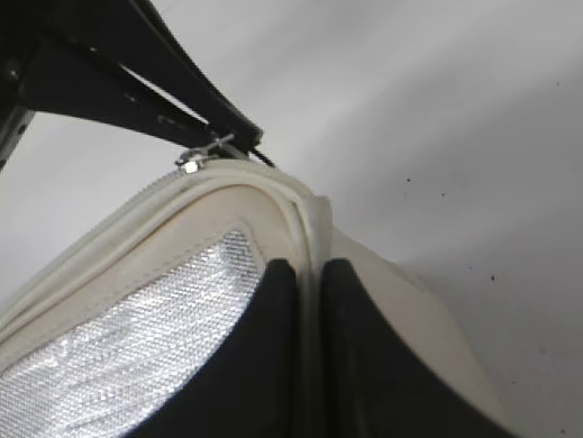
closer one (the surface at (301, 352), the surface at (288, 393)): the surface at (288, 393)
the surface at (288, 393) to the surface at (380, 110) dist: 8.8 inches
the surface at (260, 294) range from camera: 4.0 inches
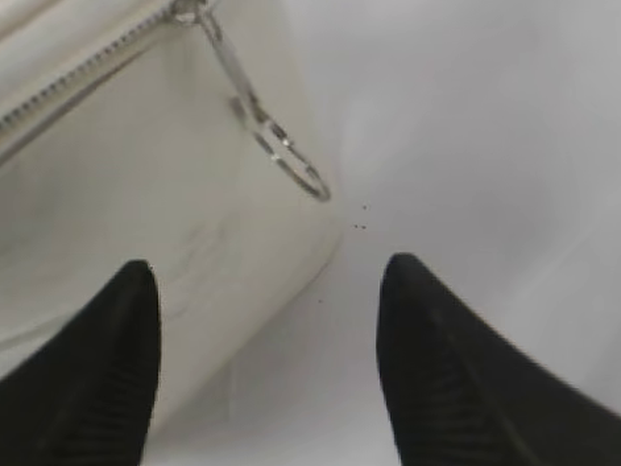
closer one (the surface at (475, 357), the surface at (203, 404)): the surface at (475, 357)
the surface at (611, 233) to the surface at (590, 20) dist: 3.9 inches
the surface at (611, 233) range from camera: 9.5 inches
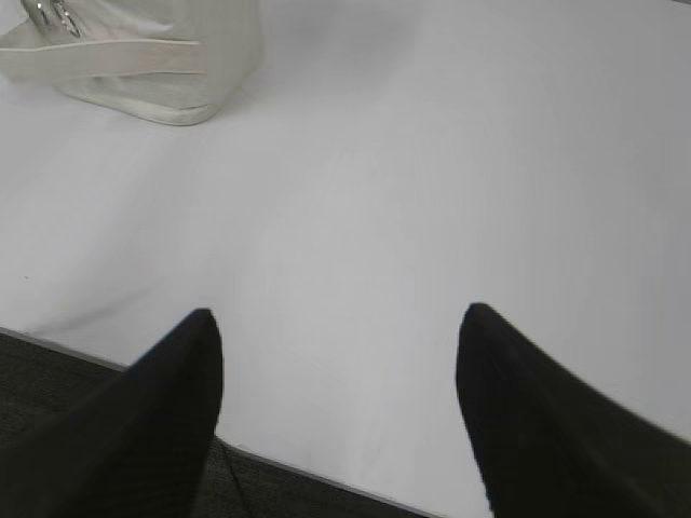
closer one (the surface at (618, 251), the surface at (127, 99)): the surface at (618, 251)
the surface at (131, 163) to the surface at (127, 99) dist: 2.3 inches
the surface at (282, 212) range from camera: 15.1 inches
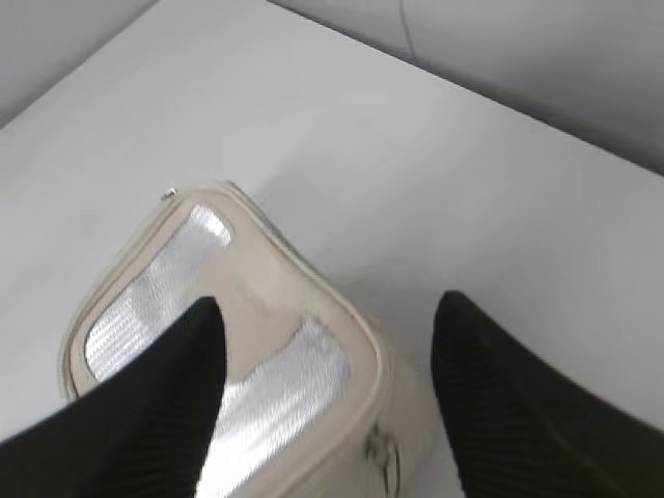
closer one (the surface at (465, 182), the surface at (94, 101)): the surface at (465, 182)
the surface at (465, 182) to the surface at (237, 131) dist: 9.0 inches
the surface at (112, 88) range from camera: 23.5 inches
